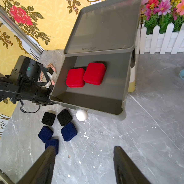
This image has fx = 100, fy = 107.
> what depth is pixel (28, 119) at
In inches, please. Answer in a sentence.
Pixel (28, 119) sits about 21.4 inches away.
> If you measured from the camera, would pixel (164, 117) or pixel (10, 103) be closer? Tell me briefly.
Should be pixel (164, 117).
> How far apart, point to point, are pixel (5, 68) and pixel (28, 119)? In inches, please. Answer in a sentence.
My estimate is 13.4 inches.
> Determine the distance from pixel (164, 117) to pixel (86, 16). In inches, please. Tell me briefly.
Somewhere around 15.9 inches.
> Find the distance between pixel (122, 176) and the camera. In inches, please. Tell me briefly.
2.9 inches, roughly.
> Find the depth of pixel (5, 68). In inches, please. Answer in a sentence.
I'd say 23.5 inches.
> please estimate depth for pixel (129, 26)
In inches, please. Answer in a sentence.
It's about 10.7 inches away.
